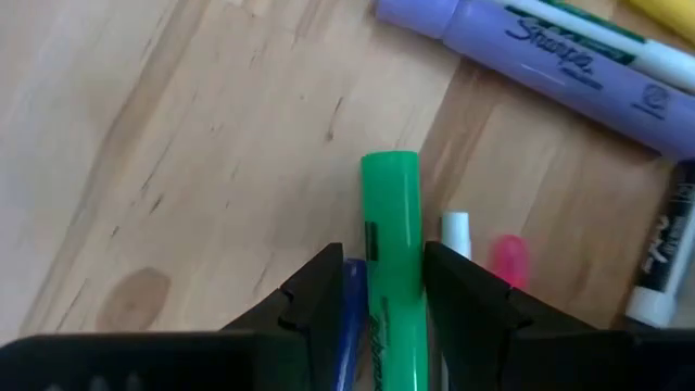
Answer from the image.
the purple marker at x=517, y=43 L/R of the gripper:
Right.
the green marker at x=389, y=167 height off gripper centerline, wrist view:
Up 0.030 m.
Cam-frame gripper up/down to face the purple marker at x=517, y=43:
Up.
